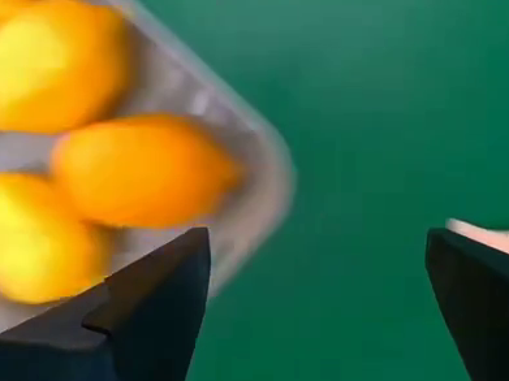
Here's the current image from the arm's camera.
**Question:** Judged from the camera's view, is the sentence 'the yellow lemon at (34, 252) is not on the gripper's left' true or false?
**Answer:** False

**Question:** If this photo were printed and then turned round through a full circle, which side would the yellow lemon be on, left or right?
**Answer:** Left

